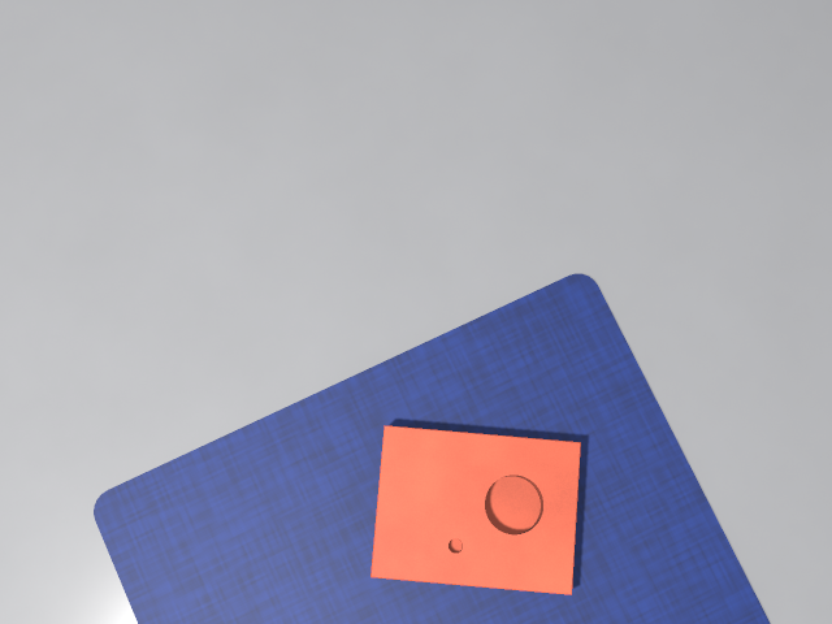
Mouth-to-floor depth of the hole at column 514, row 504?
1.4 centimetres
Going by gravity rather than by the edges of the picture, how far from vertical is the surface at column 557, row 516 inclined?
90 deg
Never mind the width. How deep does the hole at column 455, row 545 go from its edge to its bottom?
0.7 centimetres
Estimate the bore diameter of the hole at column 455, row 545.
0.7 centimetres
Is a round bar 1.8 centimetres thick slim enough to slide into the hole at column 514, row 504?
yes
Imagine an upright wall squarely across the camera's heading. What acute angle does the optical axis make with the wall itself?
11 deg
